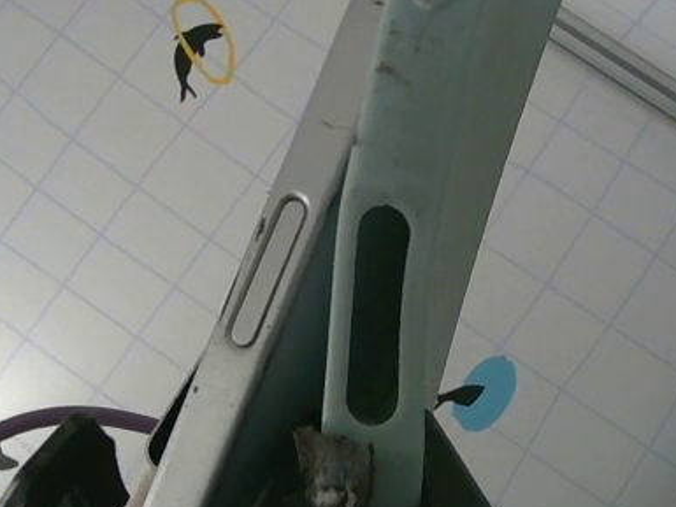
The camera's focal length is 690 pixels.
Quick one: pixel column 150, row 169 nearer the lens than pixel column 413, row 123? Answer yes or no. no
Where along the depth axis is pixel column 90, row 234, counting from the camera, in millimeters? approximately 743 millimeters
Depth to pixel column 445, row 174, please. Report lengths in millimeters. approximately 75 millimeters
Is distance camera to pixel column 420, row 449 smaller than 100 millimeters? Answer yes or no. yes
What's the straight distance from pixel column 445, row 174 over to pixel column 413, row 123, in millimeters? approximately 7 millimeters
